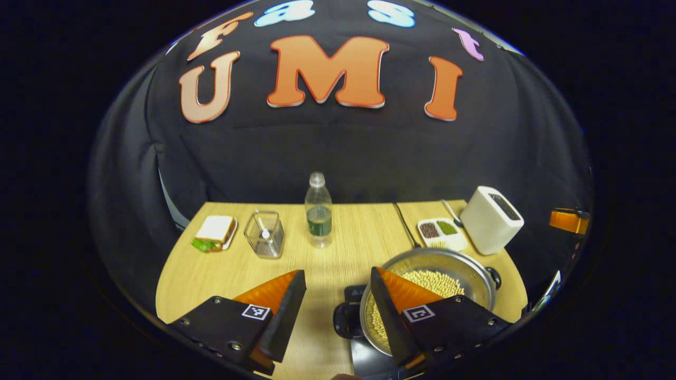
| farther-by the light wooden table near 348,232 vs the steel pot near 449,261 (centimetres) | 15 |
| pixel 334,288 vs the plate near 228,241 nearer | pixel 334,288 |
| closer to camera (pixel 373,90 vs pixel 337,196) | pixel 373,90 |
